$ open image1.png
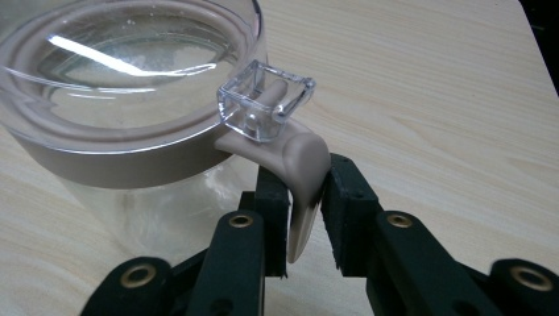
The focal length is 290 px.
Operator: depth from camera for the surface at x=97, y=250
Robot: Roughly 0.142 m.
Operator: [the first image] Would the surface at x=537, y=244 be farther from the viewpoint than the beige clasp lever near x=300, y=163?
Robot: Yes
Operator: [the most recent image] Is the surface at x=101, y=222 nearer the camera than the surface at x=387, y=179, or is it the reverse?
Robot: The surface at x=101, y=222 is nearer the lens.
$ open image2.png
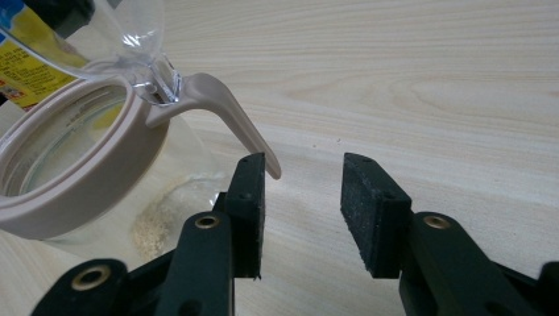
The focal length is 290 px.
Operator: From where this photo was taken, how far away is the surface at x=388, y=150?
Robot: Around 0.168 m.
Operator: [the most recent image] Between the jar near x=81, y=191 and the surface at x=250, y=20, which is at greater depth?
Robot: The surface at x=250, y=20 is more distant.
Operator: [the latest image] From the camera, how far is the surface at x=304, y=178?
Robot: Approximately 0.176 m.
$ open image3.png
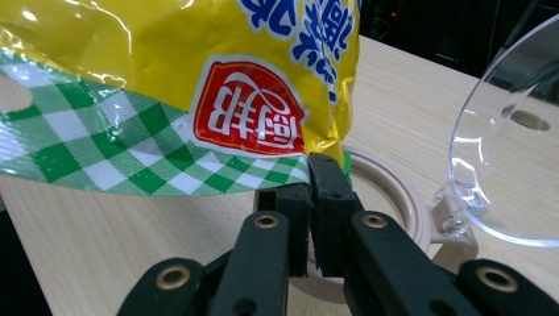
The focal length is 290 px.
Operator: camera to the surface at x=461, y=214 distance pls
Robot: 0.119 m from the camera.
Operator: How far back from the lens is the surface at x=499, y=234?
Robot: Estimated at 0.095 m.
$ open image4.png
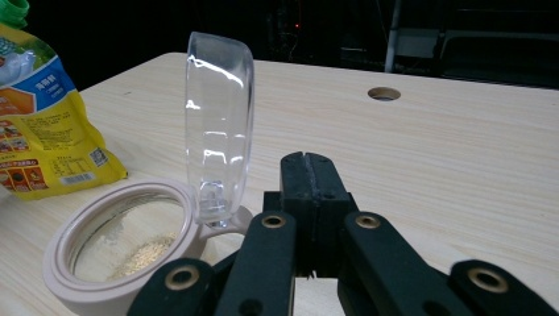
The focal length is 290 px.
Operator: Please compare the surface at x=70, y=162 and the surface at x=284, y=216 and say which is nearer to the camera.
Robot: The surface at x=284, y=216 is closer.
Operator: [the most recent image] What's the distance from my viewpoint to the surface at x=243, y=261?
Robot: Around 0.058 m.
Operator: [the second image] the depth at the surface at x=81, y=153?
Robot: It's about 0.150 m away.
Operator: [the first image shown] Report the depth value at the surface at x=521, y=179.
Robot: Its depth is about 0.199 m.
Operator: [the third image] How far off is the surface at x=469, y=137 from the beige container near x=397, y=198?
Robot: approx 0.042 m
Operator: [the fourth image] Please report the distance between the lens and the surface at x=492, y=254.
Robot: Roughly 0.224 m.
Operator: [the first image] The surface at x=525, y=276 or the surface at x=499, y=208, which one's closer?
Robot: The surface at x=525, y=276.
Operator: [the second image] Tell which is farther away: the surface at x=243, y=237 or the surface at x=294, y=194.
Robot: That's the surface at x=294, y=194.
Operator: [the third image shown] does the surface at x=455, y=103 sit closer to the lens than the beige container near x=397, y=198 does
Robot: No
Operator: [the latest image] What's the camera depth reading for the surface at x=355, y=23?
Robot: I'd estimate 1.861 m.
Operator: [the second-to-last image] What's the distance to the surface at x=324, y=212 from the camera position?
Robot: About 0.076 m from the camera.
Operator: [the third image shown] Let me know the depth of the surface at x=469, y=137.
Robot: That's 0.128 m.
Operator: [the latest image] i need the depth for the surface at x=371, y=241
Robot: I'd estimate 0.064 m.
